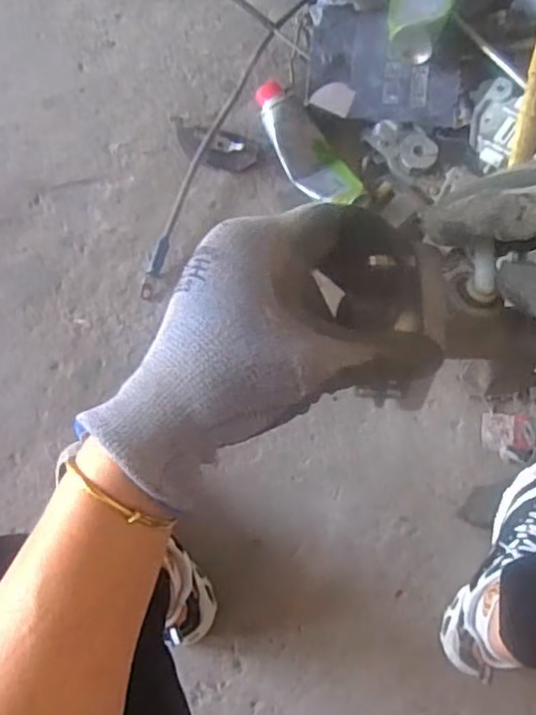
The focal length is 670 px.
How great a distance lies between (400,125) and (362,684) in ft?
2.253

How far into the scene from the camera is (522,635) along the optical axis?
57.9 centimetres

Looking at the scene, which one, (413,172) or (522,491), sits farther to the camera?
(413,172)

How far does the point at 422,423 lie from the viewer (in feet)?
2.672

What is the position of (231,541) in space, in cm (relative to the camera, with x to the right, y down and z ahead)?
(-4.4, 22.4, 80.4)

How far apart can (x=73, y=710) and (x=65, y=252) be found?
0.691m

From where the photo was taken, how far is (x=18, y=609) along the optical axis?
0.250m

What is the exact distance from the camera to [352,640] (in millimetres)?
777

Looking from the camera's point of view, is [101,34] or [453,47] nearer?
[453,47]

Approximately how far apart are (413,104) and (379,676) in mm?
693

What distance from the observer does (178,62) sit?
2.975 ft

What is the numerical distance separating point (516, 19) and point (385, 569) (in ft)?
2.253

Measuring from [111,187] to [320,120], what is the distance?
283 mm

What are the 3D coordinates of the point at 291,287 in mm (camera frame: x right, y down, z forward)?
(10, -28, 268)

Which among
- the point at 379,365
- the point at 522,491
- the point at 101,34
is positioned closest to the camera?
the point at 379,365

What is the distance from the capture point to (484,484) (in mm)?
795

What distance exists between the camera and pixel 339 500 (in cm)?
80.8

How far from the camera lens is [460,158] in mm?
829

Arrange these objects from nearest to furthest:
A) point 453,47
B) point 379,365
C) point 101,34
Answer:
point 379,365
point 453,47
point 101,34

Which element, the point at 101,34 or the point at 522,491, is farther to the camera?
the point at 101,34

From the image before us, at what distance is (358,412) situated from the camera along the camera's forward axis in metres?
0.825

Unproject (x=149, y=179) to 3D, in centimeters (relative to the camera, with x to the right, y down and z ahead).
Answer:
(-15.1, -22.9, 88.0)

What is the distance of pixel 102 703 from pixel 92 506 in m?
0.088
